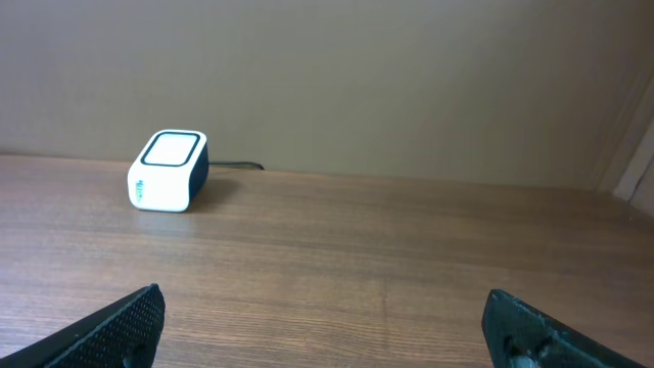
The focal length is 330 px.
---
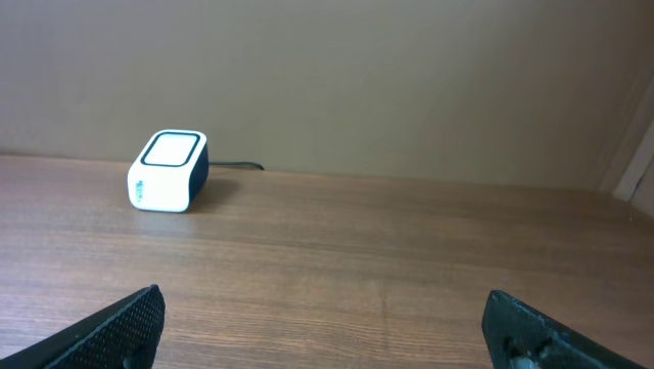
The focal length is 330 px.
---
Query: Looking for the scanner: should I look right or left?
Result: left
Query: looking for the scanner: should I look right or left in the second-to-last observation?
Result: left
